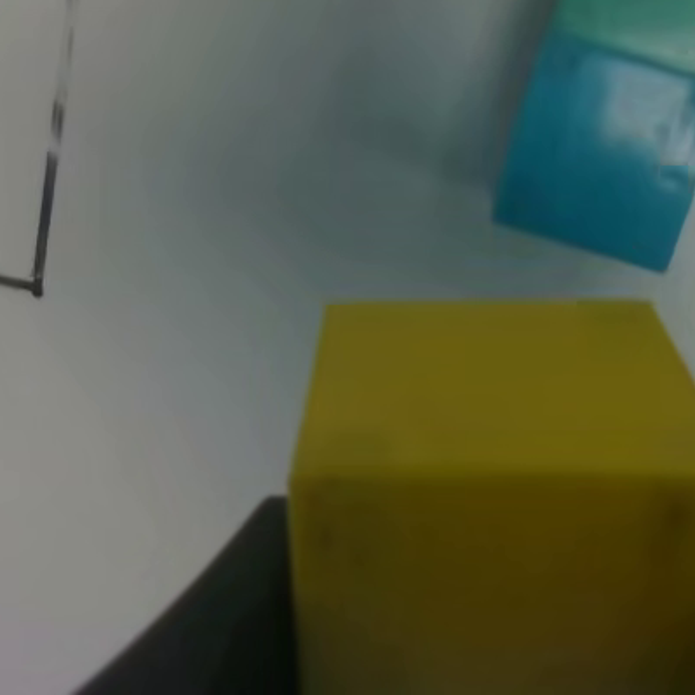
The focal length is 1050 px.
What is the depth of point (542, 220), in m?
0.23
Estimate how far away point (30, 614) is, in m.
0.31
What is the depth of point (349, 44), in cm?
26.1
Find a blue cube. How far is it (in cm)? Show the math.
Location: (614, 136)
Endpoints: (577, 246), (638, 61)
Span in the image = sqrt((638 - 577)**2 + (246 - 61)**2) = 195 px
Physical span ~ 4.2 cm
Distance from the camera = focal length * physical span / span in the image = 1050 * 4.2 / 195 = 22.6 cm
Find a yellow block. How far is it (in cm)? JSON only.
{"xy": [518, 478], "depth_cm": 9.9}
